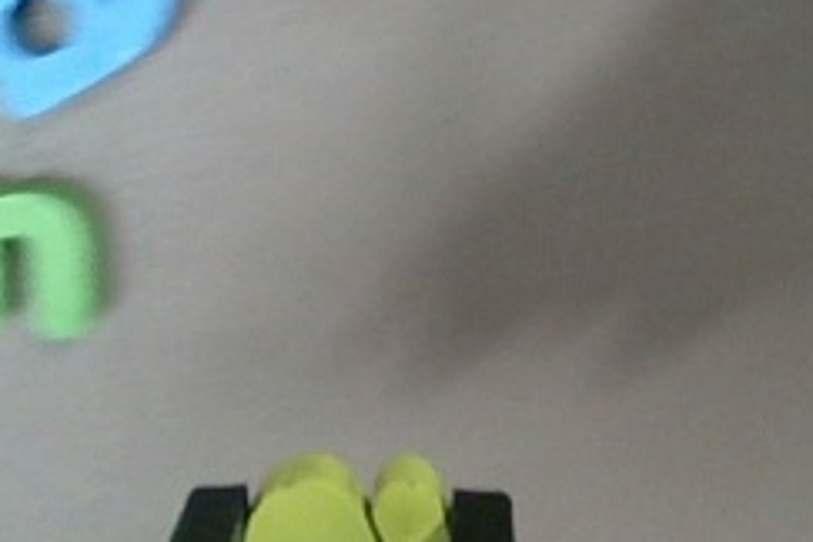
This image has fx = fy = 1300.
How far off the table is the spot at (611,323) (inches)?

0.0 inches

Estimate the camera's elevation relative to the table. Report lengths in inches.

8.1 inches

